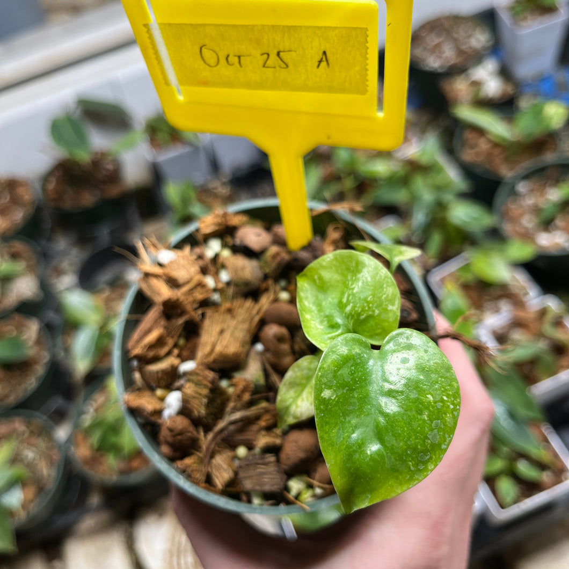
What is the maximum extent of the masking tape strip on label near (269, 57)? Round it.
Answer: approx. 6 cm
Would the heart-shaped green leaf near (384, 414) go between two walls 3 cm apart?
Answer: no
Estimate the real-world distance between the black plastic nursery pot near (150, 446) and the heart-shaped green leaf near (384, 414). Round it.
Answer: approx. 9 cm
